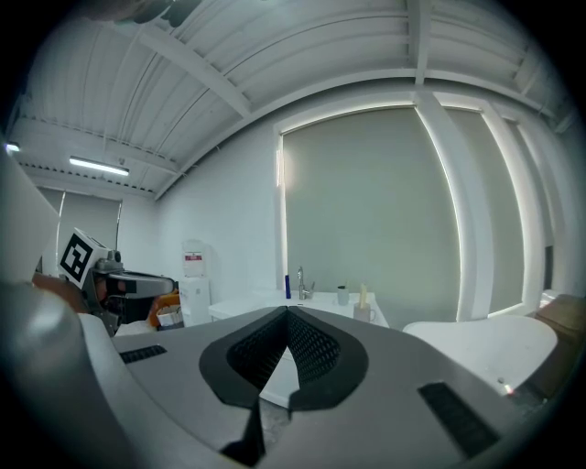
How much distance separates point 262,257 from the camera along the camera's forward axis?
1184 millimetres

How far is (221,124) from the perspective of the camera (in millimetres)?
1398

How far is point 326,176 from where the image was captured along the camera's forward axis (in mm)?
1150

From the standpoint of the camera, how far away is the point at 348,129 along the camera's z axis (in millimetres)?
1088

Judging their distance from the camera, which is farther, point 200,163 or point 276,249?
point 200,163

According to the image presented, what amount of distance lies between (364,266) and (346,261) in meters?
0.14

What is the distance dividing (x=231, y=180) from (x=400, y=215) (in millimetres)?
1718

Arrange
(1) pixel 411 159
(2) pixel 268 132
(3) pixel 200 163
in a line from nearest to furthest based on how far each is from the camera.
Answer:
(1) pixel 411 159 < (2) pixel 268 132 < (3) pixel 200 163

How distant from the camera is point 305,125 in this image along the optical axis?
1263 millimetres

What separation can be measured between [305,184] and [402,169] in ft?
2.78

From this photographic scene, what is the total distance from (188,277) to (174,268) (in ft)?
3.89

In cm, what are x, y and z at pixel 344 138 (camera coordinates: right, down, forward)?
(48.9, -92.9, 110.0)

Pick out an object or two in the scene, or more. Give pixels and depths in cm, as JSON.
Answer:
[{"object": "grey cup", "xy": [342, 296], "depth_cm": 78.6}, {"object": "beige cup", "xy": [363, 311], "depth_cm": 53.5}]

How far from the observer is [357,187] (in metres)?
1.03

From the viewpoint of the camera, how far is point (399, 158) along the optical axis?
0.89 meters

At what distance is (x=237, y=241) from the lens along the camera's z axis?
4.357ft

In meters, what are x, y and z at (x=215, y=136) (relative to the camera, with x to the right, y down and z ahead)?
(-1.044, -1.353, 1.481)

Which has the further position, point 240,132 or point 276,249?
point 240,132
